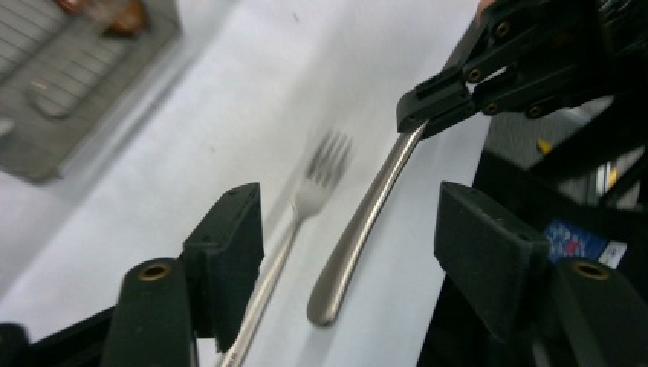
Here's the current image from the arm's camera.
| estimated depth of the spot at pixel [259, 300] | 210 millimetres. |
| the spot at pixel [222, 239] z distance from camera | 73 millimetres. |
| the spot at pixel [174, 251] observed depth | 207 millimetres. |
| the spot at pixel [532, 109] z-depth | 171 millimetres. |
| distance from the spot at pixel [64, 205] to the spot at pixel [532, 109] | 273 millimetres. |
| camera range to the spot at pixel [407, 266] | 240 millimetres. |
